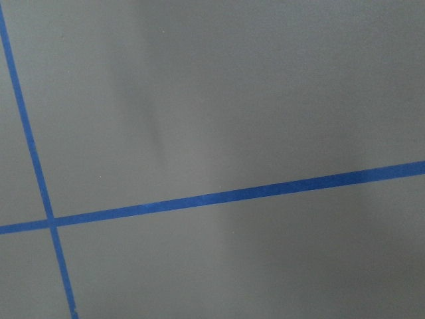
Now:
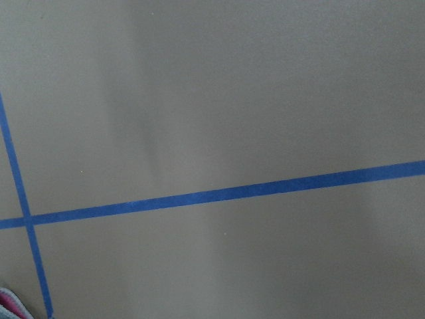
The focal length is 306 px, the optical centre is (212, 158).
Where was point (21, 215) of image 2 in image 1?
[45, 217]
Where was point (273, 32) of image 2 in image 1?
[274, 47]
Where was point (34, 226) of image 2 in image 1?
[58, 228]
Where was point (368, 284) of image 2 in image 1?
[366, 278]
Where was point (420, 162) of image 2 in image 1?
[412, 164]
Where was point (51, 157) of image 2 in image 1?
[72, 164]
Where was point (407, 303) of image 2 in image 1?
[403, 295]
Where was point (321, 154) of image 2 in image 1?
[320, 158]
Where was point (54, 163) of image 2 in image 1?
[75, 169]
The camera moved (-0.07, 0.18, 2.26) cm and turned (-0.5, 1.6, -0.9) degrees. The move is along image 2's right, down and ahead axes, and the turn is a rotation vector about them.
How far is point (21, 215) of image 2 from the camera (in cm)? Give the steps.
Match in image 1: (45, 217)
Lens distortion: small
Corrected for the turn = (45, 217) rotated by (0.5, -1.6, 0.9) degrees = (33, 212)
Parallax in x = 33 - 21 = 12 px
Pixels from centre = 33 - 212 = -179 px
Depth = (focal length * move right - pixels from centre * move ahead) / parallax = (306 * (-0.07) - (-179) * 2.26) / 12 = (-21.42 - (-404.54)) / 12 = 383.12 / 12 = 31.9 cm
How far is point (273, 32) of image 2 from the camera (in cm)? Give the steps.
Match in image 1: (274, 47)
Lens distortion: small
Corrected for the turn = (274, 47) rotated by (0.5, -1.6, 0.9) degrees = (267, 45)
Parallax in y = 45 - 32 = 13 px
Pixels from centre = 45 - 158 = -113 px
Depth = (focal length * move down - pixels from centre * move ahead) / parallax = (306 * 0.18 - (-113) * 2.26) / 13 = (55.08 - (-255.38)) / 13 = 310.46 / 13 = 23.9 cm
